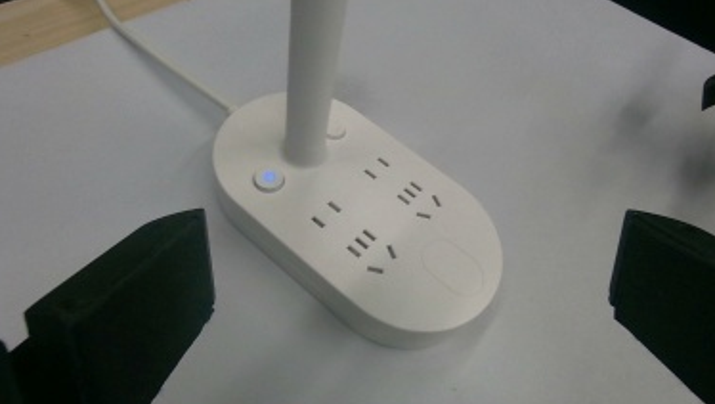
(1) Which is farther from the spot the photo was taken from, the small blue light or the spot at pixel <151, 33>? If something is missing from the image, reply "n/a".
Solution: the spot at pixel <151, 33>
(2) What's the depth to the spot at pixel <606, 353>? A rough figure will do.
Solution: 0.23 metres
